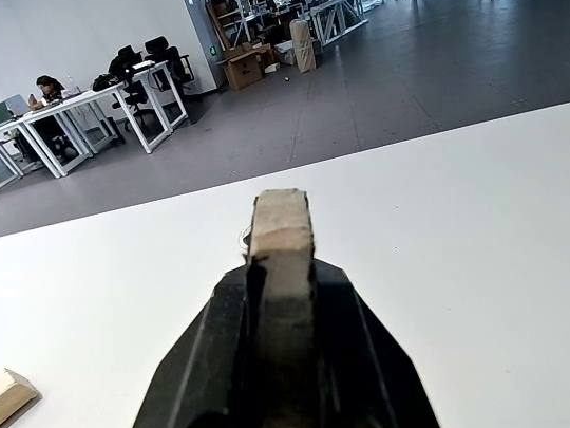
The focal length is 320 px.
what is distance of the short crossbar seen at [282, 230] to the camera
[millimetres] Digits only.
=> 87
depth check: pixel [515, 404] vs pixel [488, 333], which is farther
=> pixel [488, 333]
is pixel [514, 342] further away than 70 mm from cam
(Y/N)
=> Y
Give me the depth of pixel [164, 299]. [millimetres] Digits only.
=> 275
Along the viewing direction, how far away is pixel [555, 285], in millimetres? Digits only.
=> 181
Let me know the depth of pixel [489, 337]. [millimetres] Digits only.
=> 167
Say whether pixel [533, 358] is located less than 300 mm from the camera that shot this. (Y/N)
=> Y
